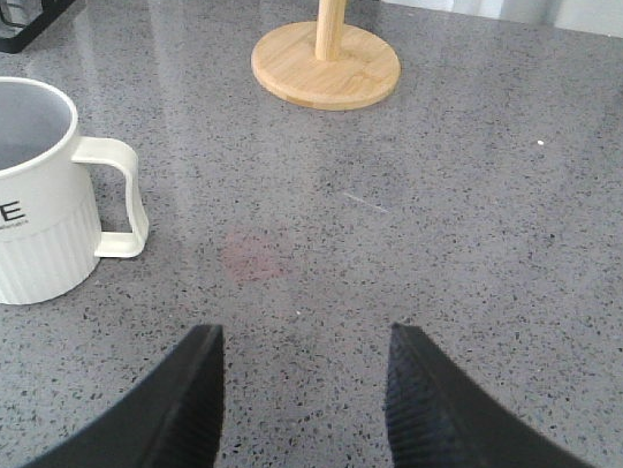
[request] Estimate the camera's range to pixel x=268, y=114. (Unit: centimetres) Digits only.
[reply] 44.5
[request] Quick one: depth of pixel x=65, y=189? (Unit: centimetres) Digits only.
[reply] 27.7
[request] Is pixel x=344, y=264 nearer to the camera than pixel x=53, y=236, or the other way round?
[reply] pixel x=53, y=236
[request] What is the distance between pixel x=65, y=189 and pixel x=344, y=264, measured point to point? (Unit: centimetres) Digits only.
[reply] 16.3
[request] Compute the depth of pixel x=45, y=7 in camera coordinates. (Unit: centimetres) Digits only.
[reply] 51.2
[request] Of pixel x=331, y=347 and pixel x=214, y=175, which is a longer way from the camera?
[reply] pixel x=214, y=175
